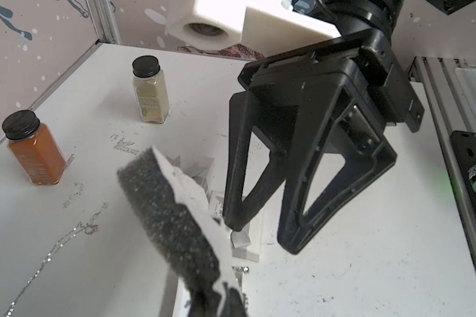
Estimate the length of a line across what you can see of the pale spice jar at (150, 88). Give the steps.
Physical span ≈ 11.2 cm
Edge pixels: (144, 55), (157, 123)
Apparent span = √((157 - 144)² + (123 - 55)²) = 69 px
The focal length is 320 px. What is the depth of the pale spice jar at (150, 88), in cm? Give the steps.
Depth = focal length × physical span / apparent span = 320 × 11.2 / 69 = 51.9 cm
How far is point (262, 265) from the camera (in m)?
0.374
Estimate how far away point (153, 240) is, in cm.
8.9
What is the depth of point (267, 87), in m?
0.192
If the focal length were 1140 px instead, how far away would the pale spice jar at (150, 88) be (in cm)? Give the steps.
Depth = focal length × physical span / apparent span = 1140 × 11.2 / 69 = 185.0 cm
